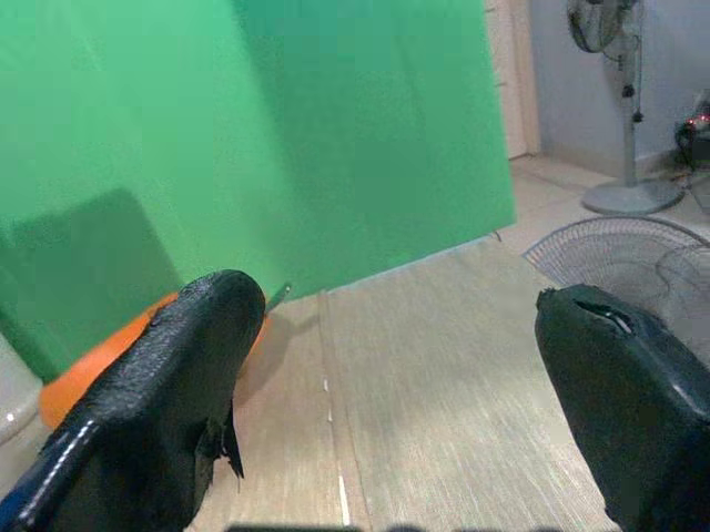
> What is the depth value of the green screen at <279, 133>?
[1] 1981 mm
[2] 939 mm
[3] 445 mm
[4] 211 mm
3
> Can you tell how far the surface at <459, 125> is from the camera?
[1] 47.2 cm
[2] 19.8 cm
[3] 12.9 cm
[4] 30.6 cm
1
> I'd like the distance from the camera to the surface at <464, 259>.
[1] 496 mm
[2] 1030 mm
1
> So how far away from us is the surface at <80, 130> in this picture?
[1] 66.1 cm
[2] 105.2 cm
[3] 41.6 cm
3
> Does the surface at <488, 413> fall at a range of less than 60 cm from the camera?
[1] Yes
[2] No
1
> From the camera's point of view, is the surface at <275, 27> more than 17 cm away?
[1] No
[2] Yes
2
